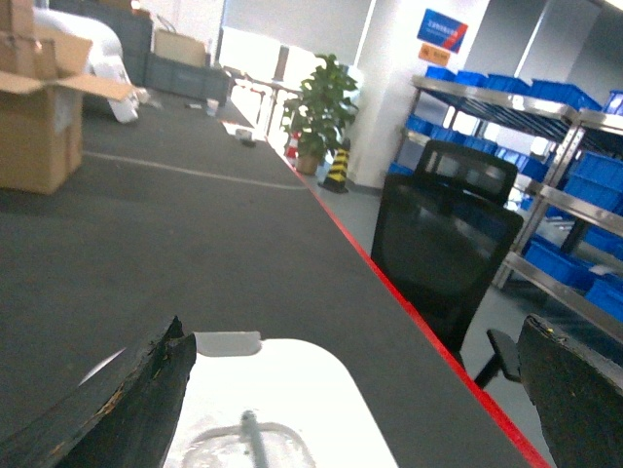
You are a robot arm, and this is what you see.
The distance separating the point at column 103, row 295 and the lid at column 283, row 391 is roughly 17.4 inches.
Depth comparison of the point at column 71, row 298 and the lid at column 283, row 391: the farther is the point at column 71, row 298.
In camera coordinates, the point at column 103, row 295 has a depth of 25.2 inches.
